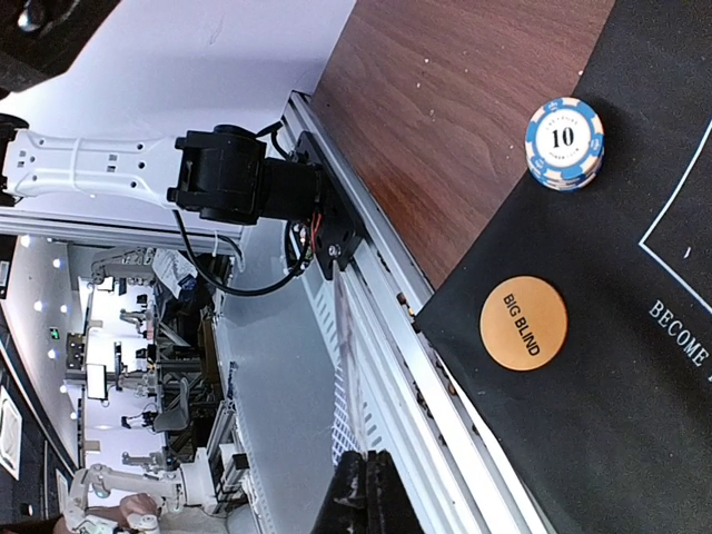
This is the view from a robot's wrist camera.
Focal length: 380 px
### Need depth of pixel (686, 282) from the camera. Report lengths in m.
I'd say 0.116 metres.

### Taking 1.8 metres as the threshold, is pixel (118, 323) beyond it from the camera?
yep

### From the camera's viewpoint, is pixel (124, 413) closer in than pixel (649, 223)?
nope

### Could you check if pixel (649, 56) is closer to the camera than 0.25 metres?
yep

### How far away from the viewer does pixel (576, 425) sit? Report lengths in m.
About 0.150 metres from the camera.

### Looking at this photo, what's the depth of pixel (641, 517)? Report lengths in m.
About 0.111 metres.

